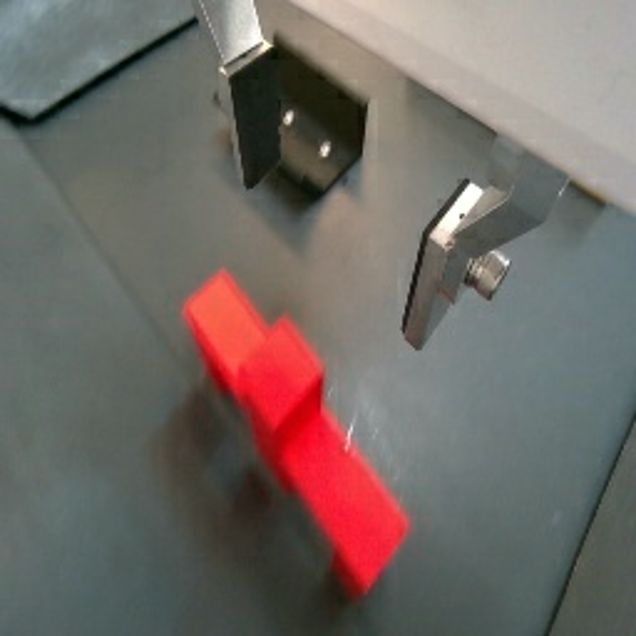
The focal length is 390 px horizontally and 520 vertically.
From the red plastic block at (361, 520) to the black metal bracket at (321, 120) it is 30.5 cm.
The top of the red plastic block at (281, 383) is 10.2 cm above the table.
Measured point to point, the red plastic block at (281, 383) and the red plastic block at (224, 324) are 6.8 cm apart.
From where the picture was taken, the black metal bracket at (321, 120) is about 39.4 cm away.
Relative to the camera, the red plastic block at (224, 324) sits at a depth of 23.4 cm.
